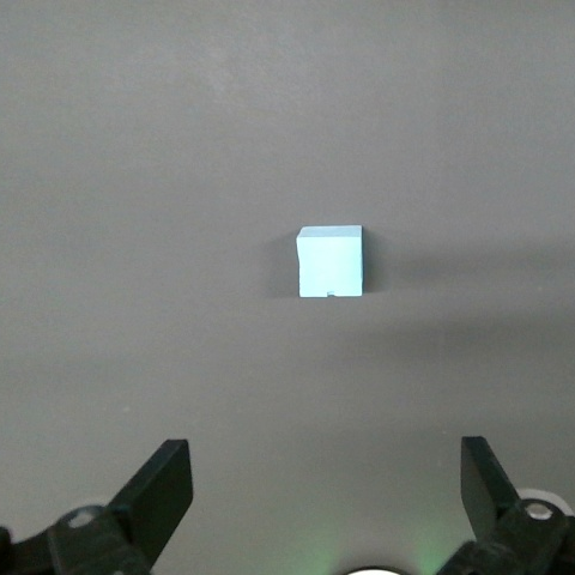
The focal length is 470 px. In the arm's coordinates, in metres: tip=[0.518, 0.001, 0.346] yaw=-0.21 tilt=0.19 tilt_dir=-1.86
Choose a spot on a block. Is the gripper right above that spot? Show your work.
Block: at (331, 258)
Spot straight below the gripper: (350, 275)
Offset right in the picture ≈ -0.018 m
Offset up in the picture ≈ 0.016 m
Picture right, in the arm's axes = (cos(yaw), sin(yaw)) = (cos(-0.21), sin(-0.21)) = (0.978, -0.208)
Picture up, in the arm's axes = (-sin(yaw), cos(yaw)) = (0.208, 0.978)
Move = offset right × picture right + offset up × picture up = -0.018 × (0.978, -0.208) + 0.016 × (0.208, 0.978) = (-0.014, 0.019) m
New position = tip + move = (0.518, 0.001) + (-0.014, 0.019) = (0.504, 0.020) m
Distance to move = √((-0.014)² + 0.019²) = 0.024 m
Lined up (within 0.02 m)? 0.024 ≥ 0.02, so no
